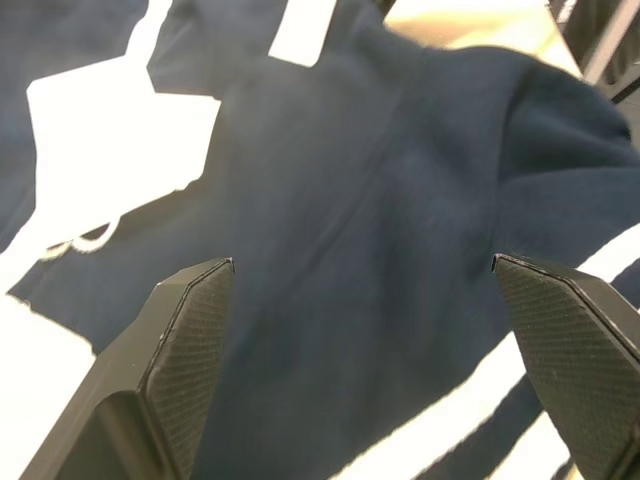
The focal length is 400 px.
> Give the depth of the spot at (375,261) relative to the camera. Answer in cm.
roughly 14.6 cm
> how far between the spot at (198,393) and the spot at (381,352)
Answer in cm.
roughly 7.3 cm
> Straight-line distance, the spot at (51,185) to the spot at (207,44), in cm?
roughly 10.9 cm
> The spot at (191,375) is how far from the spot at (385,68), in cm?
roughly 16.5 cm
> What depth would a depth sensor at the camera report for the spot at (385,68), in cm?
roughly 18.6 cm
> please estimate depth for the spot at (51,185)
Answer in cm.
roughly 17.0 cm
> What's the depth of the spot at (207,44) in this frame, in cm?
roughly 21.3 cm
